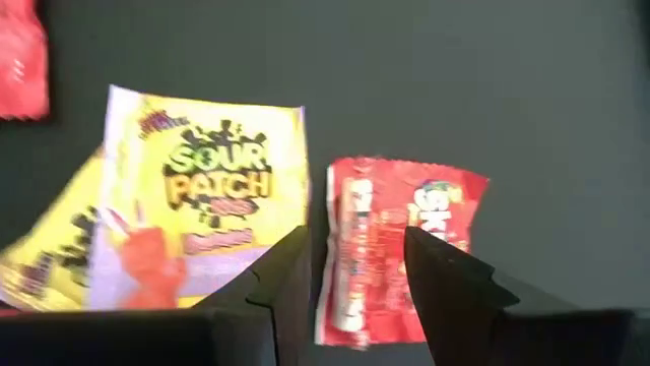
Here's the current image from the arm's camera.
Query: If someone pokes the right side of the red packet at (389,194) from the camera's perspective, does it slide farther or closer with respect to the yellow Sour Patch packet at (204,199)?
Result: closer
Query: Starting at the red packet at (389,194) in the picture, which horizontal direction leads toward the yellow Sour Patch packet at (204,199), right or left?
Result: left
